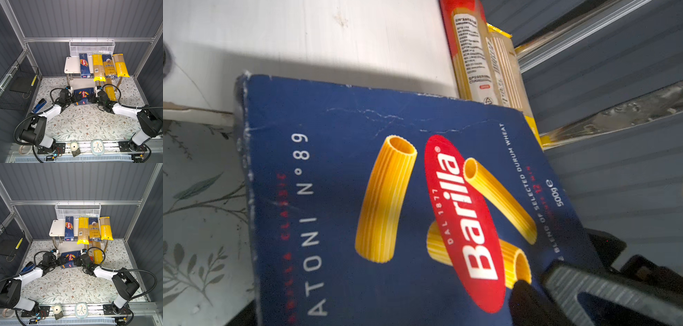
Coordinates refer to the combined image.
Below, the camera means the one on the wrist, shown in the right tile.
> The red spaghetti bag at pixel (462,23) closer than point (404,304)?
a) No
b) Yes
a) No
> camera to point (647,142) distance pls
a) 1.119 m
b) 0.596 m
b) 0.596 m
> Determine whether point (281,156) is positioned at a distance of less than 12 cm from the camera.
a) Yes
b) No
a) Yes
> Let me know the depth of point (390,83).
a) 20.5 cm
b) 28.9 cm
a) 20.5 cm
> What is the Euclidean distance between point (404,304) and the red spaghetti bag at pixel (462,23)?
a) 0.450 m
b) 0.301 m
b) 0.301 m
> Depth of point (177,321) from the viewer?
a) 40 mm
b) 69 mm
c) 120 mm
c) 120 mm
